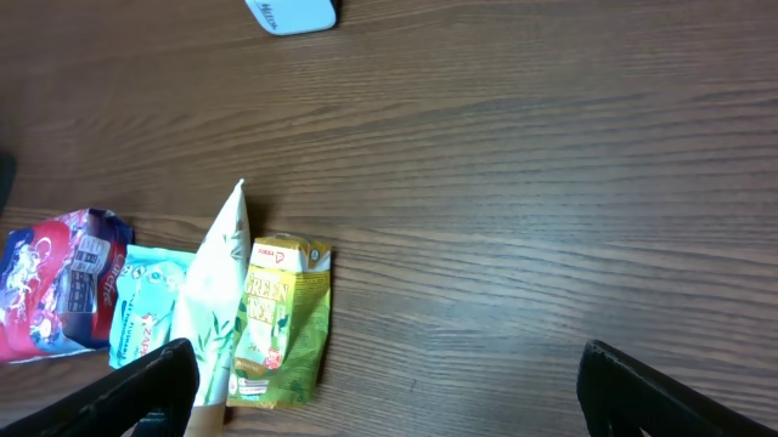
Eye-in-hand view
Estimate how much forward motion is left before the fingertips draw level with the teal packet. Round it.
9 in.
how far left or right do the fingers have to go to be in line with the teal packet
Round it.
Left by 9 in.
